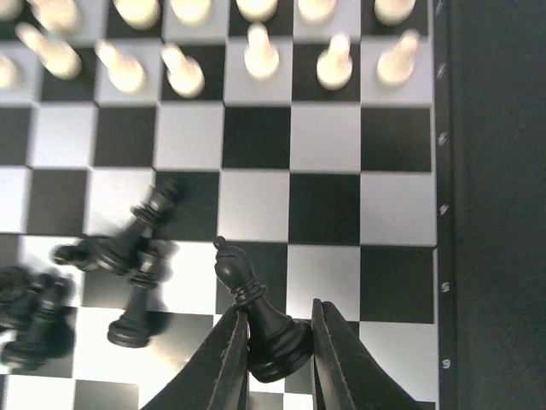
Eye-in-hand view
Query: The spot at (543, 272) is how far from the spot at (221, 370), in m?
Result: That's roughly 0.166 meters.
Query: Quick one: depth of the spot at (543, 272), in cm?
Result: Around 15.4 centimeters.
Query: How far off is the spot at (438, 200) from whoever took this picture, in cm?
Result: Roughly 14.6 centimeters.
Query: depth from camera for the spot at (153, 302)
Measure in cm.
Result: 14.9 centimeters, roughly.
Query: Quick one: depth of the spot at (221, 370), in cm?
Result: Looks like 5.9 centimeters.
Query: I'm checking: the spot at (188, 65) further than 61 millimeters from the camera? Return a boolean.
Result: true
